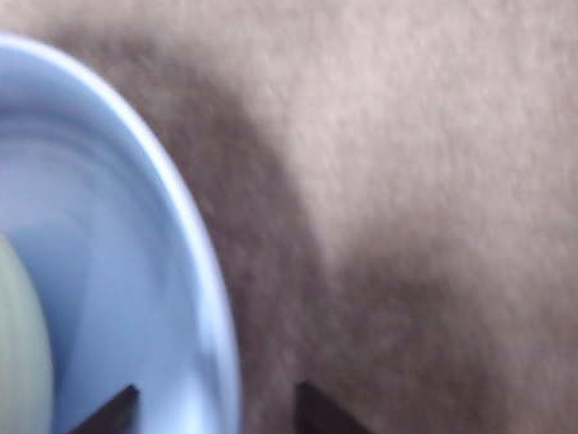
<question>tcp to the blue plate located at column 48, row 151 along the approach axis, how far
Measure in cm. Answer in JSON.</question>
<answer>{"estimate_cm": 6.5}</answer>
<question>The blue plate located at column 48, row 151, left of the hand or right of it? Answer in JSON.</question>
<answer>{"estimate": "left"}</answer>
